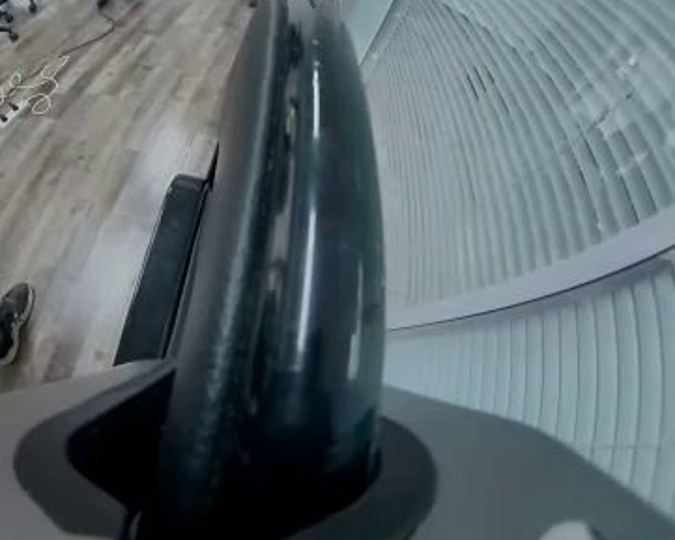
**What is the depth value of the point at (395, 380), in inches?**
about 23.6 inches

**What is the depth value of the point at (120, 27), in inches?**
about 42.5 inches

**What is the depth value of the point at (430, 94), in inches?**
about 27.0 inches

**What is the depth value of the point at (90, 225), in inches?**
about 30.7 inches

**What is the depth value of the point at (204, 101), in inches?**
about 45.6 inches

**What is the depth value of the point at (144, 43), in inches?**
about 44.0 inches

